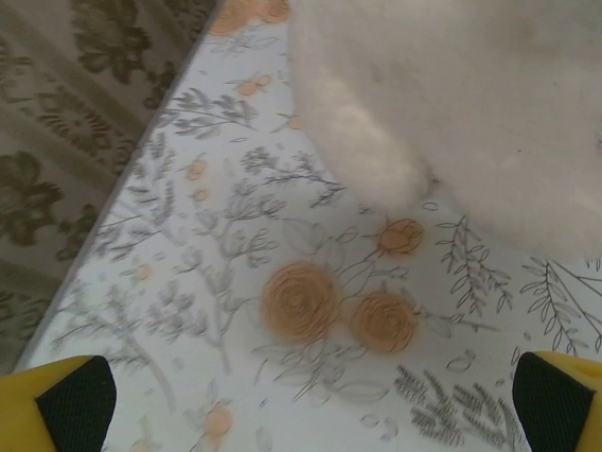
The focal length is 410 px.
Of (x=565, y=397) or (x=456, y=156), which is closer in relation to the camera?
(x=565, y=397)

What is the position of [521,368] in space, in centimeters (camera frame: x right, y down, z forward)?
(4.9, 3.1, 9.0)

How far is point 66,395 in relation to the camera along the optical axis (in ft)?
0.258

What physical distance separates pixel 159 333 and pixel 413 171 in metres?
0.151

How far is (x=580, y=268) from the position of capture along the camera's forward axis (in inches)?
6.39

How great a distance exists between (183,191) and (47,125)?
12.0 centimetres

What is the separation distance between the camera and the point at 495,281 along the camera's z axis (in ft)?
0.561

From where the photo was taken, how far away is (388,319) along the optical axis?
18.0 cm

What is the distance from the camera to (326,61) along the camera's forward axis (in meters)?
0.145

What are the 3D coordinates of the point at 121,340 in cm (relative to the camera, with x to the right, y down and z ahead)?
(-9.7, 6.1, 22.3)

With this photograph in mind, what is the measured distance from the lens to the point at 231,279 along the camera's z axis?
21.4cm

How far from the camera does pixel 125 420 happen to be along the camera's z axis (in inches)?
8.03

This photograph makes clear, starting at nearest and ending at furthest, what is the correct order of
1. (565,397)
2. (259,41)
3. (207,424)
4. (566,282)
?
1. (565,397)
2. (566,282)
3. (207,424)
4. (259,41)

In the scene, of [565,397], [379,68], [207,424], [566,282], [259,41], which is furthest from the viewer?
[259,41]

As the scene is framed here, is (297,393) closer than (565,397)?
No

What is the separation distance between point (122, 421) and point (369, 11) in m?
0.211

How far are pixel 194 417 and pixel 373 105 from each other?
15.9 cm

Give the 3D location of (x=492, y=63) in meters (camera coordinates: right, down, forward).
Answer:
(0.046, -0.040, 0.099)

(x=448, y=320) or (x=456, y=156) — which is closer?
(x=456, y=156)

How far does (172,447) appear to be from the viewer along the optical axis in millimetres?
191

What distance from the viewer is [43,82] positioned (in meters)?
0.273

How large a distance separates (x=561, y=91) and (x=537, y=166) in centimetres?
2.8

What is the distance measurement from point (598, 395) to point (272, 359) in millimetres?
142
